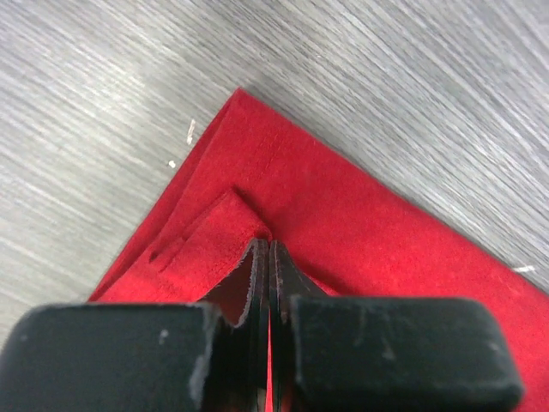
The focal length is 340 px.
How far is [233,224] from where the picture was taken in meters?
0.159

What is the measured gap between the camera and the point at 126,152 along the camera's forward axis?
151 millimetres

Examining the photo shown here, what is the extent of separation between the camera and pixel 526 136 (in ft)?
0.507

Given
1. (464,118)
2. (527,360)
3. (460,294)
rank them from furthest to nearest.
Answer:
(527,360) > (460,294) > (464,118)

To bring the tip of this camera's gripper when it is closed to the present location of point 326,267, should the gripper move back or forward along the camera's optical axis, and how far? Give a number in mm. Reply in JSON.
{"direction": "forward", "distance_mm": 23}

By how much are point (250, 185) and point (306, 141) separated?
0.105ft

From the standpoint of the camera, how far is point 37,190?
6.17 inches

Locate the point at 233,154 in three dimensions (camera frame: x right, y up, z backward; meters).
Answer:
(-0.018, 0.024, -0.149)

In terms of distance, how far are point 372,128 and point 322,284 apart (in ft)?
0.269

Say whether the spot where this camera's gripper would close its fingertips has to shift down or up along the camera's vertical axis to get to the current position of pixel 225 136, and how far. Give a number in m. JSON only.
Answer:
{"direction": "up", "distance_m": 0.049}

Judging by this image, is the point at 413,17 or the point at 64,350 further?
the point at 413,17

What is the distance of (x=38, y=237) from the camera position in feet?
0.545

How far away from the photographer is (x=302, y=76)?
142 mm

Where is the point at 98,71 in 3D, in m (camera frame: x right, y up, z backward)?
(-0.073, 0.056, -0.138)

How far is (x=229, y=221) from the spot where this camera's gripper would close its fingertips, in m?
0.024

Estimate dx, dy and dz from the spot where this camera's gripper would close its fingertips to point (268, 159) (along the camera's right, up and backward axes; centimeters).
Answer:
(0.0, 4.0, -0.1)

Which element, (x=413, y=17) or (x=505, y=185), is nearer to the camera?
(x=413, y=17)

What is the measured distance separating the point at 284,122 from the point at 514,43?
0.333 feet

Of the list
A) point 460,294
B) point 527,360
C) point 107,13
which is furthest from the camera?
point 527,360

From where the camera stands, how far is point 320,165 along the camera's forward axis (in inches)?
6.01

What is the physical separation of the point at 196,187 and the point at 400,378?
0.444ft

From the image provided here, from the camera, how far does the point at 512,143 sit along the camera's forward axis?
0.156 meters

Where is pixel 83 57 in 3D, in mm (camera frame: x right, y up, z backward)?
(-78, 61, -136)

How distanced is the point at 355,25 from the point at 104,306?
0.459ft

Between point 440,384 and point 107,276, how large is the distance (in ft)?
0.581

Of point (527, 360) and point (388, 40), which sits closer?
point (388, 40)

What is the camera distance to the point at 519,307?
18.7cm
